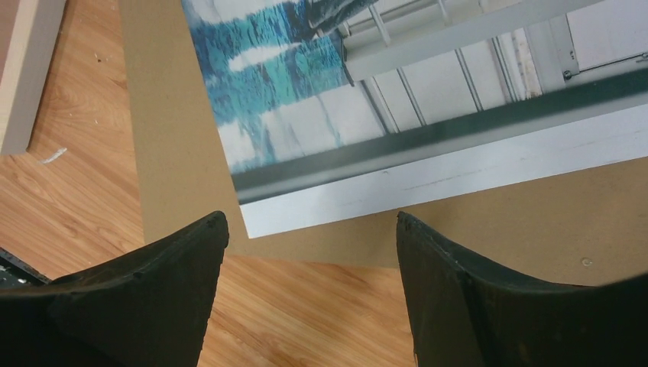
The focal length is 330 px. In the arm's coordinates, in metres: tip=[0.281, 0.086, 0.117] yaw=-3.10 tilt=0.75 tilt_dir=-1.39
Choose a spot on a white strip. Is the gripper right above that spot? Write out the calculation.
White strip: at (594, 141)
Spot straight below the gripper: (327, 193)
Gap right in the image ~ 0.149 m
Gap up in the image ~ 0.035 m
Image right, in the arm's axes = (cos(yaw), sin(yaw)) = (cos(-3.10), sin(-3.10)) = (-0.999, -0.042)
Image up, in the arm's axes = (-sin(yaw), cos(yaw)) = (0.042, -0.999)
Move = gap right * image right + gap up * image up = 0.149 * (-0.999, -0.042) + 0.035 * (0.042, -0.999) = (-0.147, -0.041) m
New position = tip + move = (0.281, 0.086) + (-0.147, -0.041) = (0.134, 0.045) m
Length of the move = sqrt((-0.147)**2 + (-0.041)**2) = 0.153 m
Lined up (within 0.02 m)? 0.153 >= 0.02, so no
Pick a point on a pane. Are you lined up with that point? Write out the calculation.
Pane: at (608, 24)
Spot straight below the gripper: (327, 193)
Gap right in the image ~ 0.149 m
Gap up in the image ~ 0.094 m
Image right, in the arm's axes = (cos(yaw), sin(yaw)) = (cos(-3.10), sin(-3.10)) = (-0.999, -0.042)
Image up, in the arm's axes = (-sin(yaw), cos(yaw)) = (0.042, -0.999)
Move = gap right * image right + gap up * image up = 0.149 * (-0.999, -0.042) + 0.094 * (0.042, -0.999) = (-0.145, -0.100) m
New position = tip + move = (0.281, 0.086) + (-0.145, -0.100) = (0.136, -0.014) m
Length of the move = sqrt((-0.145)**2 + (-0.100)**2) = 0.176 m
Lined up (within 0.02 m)? 0.176 >= 0.02, so no
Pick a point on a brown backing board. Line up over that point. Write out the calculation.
Brown backing board: at (547, 225)
Spot straight below the gripper: (327, 193)
Gap right in the image ~ 0.130 m
Gap up in the image ~ -0.012 m
Image right, in the arm's axes = (cos(yaw), sin(yaw)) = (cos(-3.10), sin(-3.10)) = (-0.999, -0.042)
Image up, in the arm's axes = (-sin(yaw), cos(yaw)) = (0.042, -0.999)
Move = gap right * image right + gap up * image up = 0.130 * (-0.999, -0.042) + (-0.012) * (0.042, -0.999) = (-0.130, 0.007) m
New position = tip + move = (0.281, 0.086) + (-0.130, 0.007) = (0.151, 0.093) m
Length of the move = sqrt((-0.130)**2 + 0.007**2) = 0.130 m
Lined up to begin with (within 0.02 m)? 0.130 >= 0.02, so no
